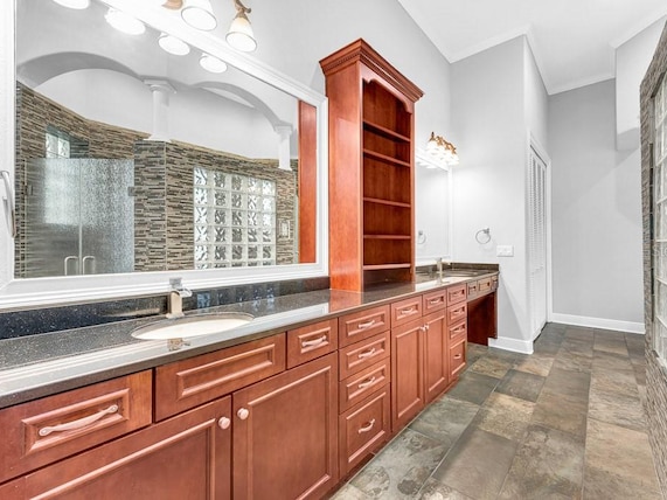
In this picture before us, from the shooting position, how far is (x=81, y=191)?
1.26 m

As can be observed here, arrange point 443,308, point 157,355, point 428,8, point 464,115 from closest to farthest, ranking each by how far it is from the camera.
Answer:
point 157,355 → point 443,308 → point 428,8 → point 464,115

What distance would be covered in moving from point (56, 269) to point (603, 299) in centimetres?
561

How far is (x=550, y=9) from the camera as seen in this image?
3.08 metres

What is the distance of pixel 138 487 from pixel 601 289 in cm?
536

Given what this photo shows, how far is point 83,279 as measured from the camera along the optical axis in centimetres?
126

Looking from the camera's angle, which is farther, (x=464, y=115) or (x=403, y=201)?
(x=464, y=115)

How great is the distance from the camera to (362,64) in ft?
6.87

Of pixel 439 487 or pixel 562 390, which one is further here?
pixel 562 390

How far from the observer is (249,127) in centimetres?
182

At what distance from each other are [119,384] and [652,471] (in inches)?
97.7

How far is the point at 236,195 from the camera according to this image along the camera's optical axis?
69.1 inches

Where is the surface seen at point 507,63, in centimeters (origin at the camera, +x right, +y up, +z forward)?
(195, 208, 347)

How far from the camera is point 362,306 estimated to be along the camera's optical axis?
1595 mm

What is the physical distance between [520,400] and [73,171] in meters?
2.99

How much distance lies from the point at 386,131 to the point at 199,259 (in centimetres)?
160

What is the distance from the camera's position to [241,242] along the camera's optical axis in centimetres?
179

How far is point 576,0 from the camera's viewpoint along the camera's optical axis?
2.95 meters

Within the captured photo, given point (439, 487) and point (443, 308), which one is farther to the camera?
point (443, 308)

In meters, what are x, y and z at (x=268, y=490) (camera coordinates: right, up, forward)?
(-0.24, -0.89, 1.19)

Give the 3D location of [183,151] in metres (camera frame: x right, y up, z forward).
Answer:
(-0.71, 0.47, 1.56)

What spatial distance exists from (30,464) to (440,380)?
7.29ft

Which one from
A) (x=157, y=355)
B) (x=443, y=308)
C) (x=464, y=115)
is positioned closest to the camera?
(x=157, y=355)
